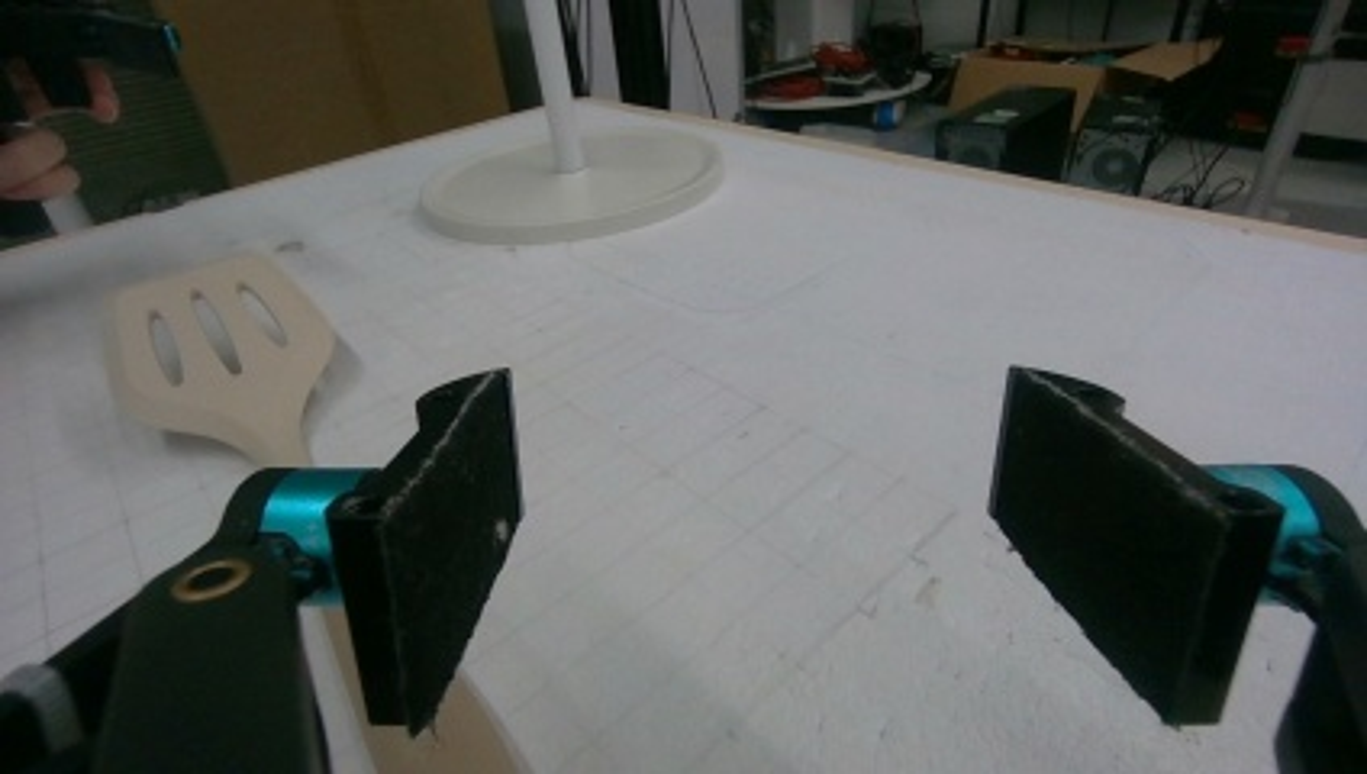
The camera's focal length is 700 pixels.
### Please tell me the depth of the spatula located at (x=224, y=362) as seen from the camera. Round it.
~29 cm

### The spatula located at (x=224, y=362) width? Round it.
~9 cm

